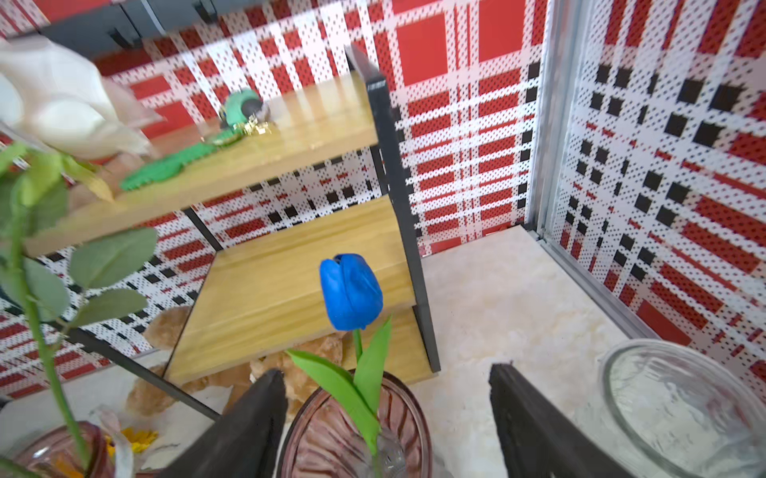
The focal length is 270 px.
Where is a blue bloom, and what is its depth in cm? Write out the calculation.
Pixel: (352, 291)
Edges: (344, 254), (359, 328)
Span in the image = √((359 - 344)² + (328 - 254)²) = 76 px
Physical span ≈ 4.0 cm
Distance = focal length · physical span / span in the image = 270 · 4.0 / 76 = 14.2 cm
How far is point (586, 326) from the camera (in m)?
0.392
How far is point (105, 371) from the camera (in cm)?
55.2
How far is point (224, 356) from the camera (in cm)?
28.6
